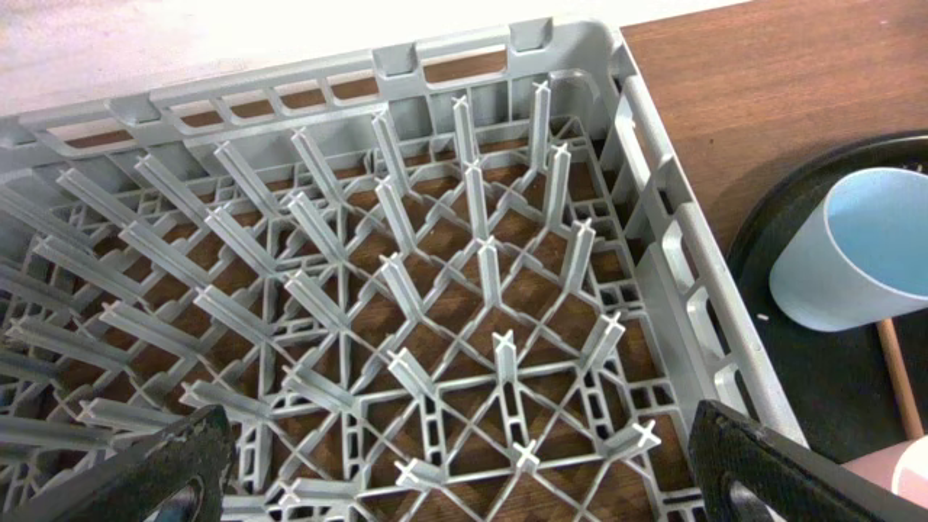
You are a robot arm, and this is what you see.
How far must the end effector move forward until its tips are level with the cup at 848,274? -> Approx. 142 millimeters.
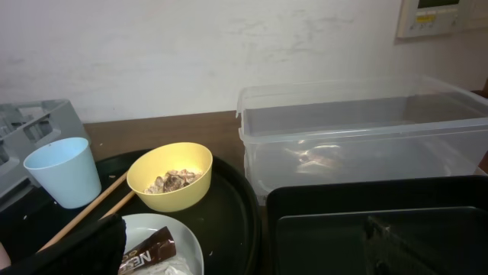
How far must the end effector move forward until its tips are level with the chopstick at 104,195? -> Approx. 227 millimeters.
